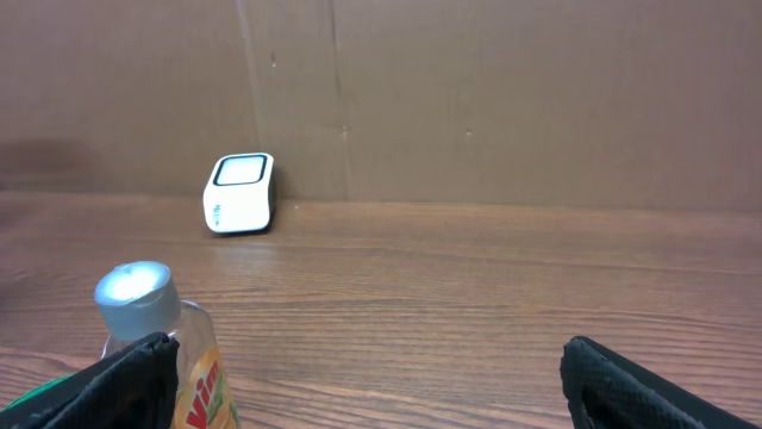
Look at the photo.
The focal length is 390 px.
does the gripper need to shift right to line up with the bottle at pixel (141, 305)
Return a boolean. False
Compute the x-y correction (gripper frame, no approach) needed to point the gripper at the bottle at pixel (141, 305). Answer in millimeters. It's 104 millimeters to the left and 36 millimeters down in the gripper's frame.
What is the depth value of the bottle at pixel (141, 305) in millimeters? 168 millimeters, roughly.
